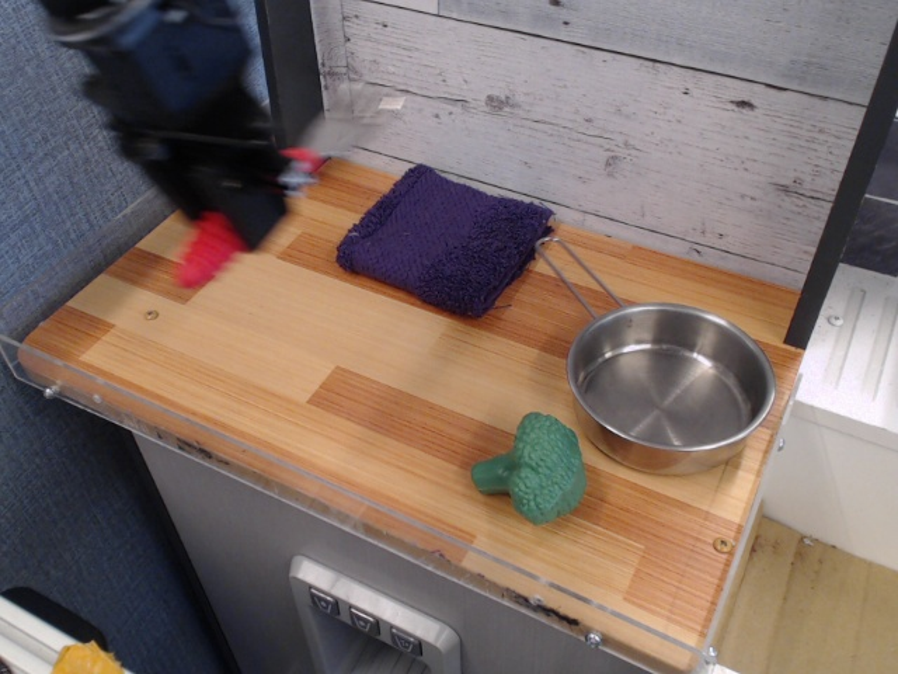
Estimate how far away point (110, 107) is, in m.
0.325
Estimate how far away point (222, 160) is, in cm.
31.2
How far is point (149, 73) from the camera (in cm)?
28.8
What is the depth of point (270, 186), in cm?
31.7
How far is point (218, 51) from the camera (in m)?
0.309
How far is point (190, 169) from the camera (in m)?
0.355
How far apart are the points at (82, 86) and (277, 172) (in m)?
0.098
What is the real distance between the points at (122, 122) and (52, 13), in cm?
8.0
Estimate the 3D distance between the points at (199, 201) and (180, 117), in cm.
6.1
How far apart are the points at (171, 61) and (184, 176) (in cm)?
6.5
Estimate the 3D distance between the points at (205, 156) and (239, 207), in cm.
2.4
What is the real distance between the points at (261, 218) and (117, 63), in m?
0.082
